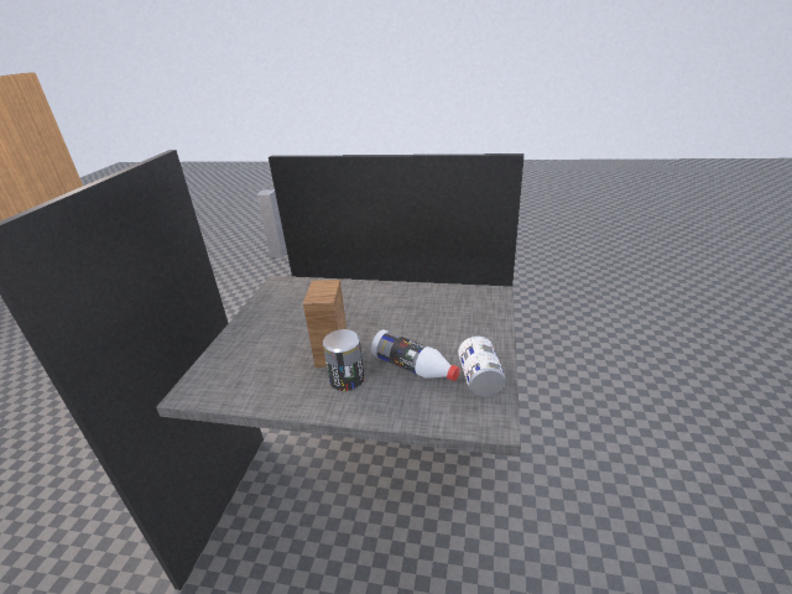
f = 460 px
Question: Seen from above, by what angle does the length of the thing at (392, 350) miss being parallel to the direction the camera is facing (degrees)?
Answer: 52 degrees

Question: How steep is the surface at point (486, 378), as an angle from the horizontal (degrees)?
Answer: 89 degrees

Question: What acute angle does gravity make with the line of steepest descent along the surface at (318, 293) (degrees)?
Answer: 90 degrees

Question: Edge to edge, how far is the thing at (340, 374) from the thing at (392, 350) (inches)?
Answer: 1.6 inches

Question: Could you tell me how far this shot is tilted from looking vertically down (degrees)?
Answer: 59 degrees

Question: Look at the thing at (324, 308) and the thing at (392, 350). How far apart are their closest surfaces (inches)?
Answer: 2.5 inches

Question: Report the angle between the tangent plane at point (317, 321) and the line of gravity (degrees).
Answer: 0 degrees

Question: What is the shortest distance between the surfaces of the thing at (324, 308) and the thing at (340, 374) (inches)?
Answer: 0.4 inches

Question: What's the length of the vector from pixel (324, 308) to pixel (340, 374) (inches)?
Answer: 5.4 inches

